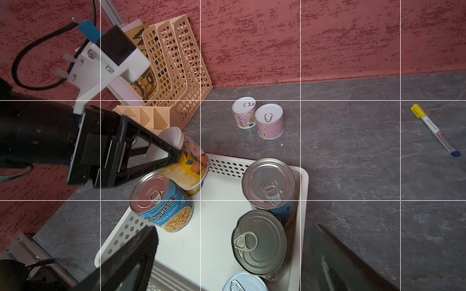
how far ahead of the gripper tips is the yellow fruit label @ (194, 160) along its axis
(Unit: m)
0.142 m

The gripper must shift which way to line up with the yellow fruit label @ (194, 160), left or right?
left

